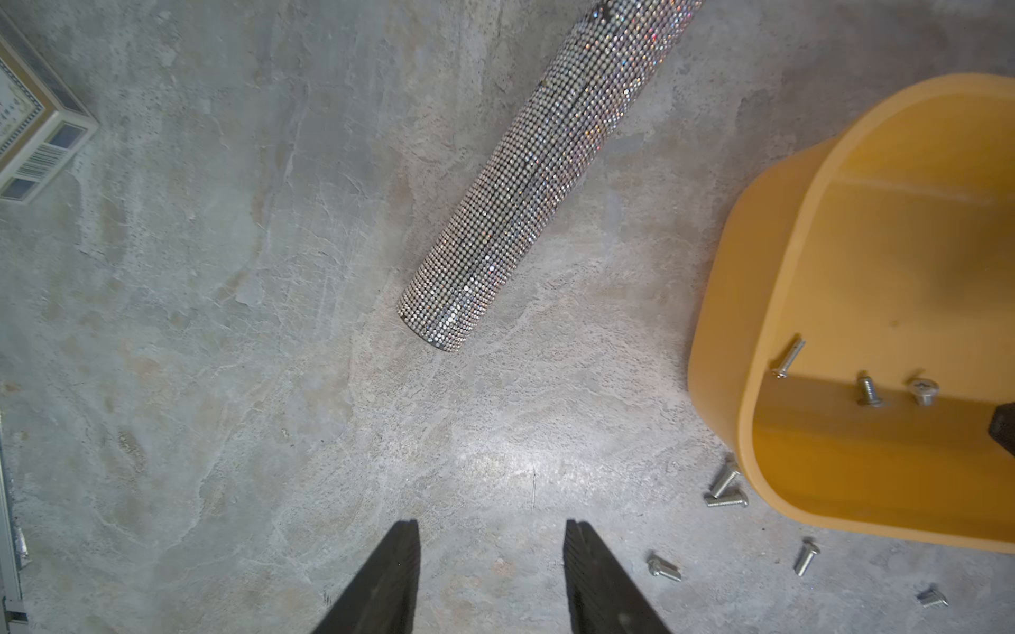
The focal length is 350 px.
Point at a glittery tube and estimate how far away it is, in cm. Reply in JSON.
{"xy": [615, 47], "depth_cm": 13.7}
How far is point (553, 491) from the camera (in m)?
0.22
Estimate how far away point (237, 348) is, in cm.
20.0
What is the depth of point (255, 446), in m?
0.21
